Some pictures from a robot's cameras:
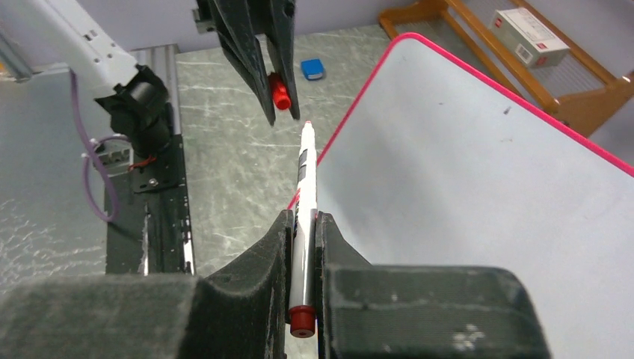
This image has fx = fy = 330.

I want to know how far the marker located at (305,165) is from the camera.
0.169 m
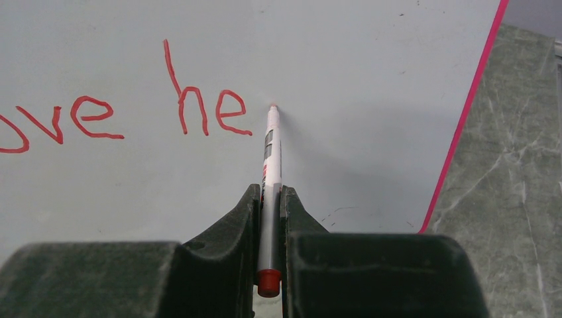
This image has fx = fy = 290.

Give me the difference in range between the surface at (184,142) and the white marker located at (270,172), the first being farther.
0.059 m
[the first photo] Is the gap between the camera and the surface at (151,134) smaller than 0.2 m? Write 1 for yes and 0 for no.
0
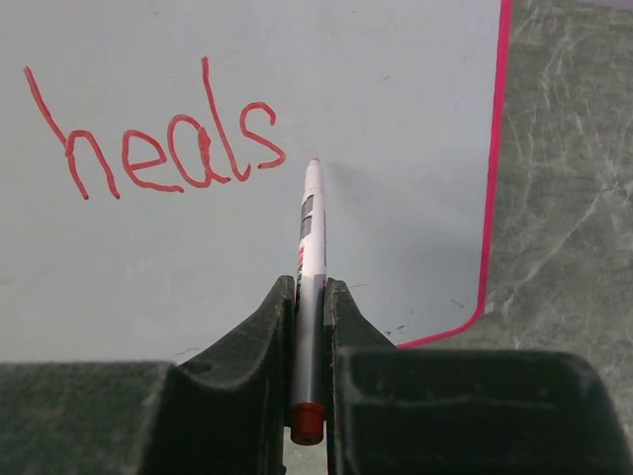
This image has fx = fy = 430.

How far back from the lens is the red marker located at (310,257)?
0.152 m
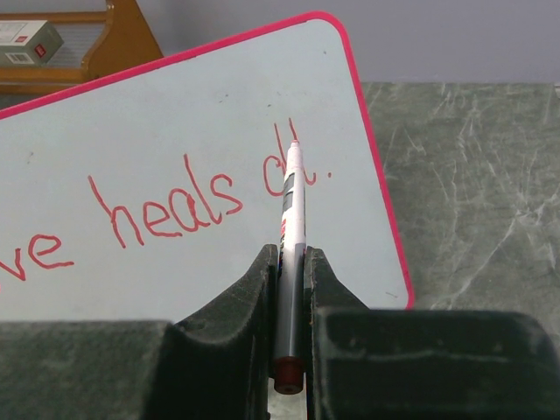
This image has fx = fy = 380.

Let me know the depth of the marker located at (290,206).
0.164 m
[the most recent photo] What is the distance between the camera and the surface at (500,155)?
0.496 m
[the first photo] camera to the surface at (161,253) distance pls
0.467 m
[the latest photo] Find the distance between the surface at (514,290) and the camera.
0.398 m
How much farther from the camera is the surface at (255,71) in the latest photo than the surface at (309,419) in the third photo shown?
0.198 m
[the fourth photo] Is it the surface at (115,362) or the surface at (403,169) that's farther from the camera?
the surface at (403,169)
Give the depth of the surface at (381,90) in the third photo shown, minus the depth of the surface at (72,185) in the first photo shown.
-0.310 m
